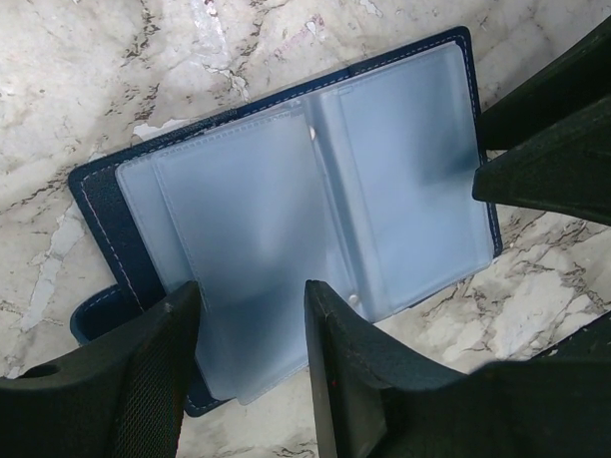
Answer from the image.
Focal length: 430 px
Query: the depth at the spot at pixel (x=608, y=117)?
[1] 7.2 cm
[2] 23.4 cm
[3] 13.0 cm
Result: 3
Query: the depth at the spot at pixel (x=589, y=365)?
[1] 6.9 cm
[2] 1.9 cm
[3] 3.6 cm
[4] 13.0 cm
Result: 3
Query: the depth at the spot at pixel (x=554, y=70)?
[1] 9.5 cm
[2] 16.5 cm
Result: 2
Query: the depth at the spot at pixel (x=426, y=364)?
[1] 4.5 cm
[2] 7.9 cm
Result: 2
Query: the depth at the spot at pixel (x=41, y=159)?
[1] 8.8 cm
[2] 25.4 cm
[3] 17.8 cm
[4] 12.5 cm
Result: 4
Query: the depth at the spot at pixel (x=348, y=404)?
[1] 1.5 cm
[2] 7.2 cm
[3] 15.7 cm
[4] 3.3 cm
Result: 2
